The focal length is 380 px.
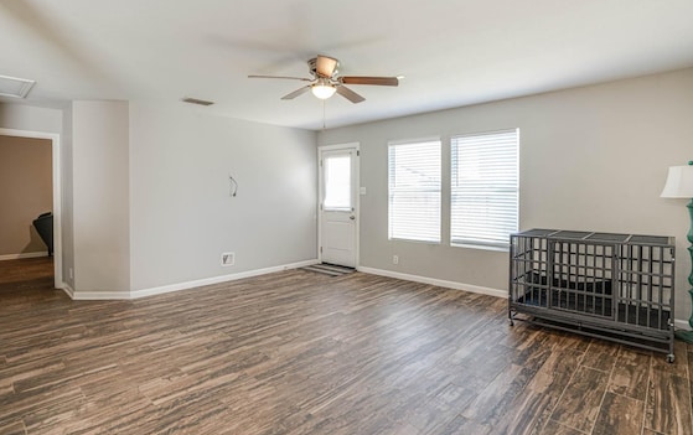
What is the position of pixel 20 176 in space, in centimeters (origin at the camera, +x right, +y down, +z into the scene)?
(-641, -80, 738)

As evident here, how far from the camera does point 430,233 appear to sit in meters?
5.52

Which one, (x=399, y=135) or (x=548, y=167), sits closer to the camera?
(x=548, y=167)

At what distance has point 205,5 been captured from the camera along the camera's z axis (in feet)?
7.70

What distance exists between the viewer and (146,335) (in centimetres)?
357

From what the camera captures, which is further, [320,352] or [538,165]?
[538,165]

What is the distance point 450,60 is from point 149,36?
94.8 inches

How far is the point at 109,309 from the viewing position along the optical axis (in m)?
4.35

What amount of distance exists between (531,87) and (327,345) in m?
3.41

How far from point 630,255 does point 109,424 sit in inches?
159

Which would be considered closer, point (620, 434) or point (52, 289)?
point (620, 434)

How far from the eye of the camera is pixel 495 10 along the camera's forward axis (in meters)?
2.48

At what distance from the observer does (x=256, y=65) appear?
3.38 meters

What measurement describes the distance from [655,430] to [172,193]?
5256mm

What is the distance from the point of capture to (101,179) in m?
4.72

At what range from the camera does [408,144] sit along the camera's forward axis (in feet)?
18.7

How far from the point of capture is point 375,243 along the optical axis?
20.4ft

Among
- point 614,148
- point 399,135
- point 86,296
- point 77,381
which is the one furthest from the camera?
point 399,135

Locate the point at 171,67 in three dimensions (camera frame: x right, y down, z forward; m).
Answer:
(-1.59, -1.36, 3.45)

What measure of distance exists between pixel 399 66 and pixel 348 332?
2518 mm

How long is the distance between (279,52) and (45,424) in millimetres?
2961

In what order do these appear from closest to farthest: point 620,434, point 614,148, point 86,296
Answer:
point 620,434 → point 614,148 → point 86,296

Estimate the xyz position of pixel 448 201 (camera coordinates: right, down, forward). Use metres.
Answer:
(1.38, -0.22, 5.28)
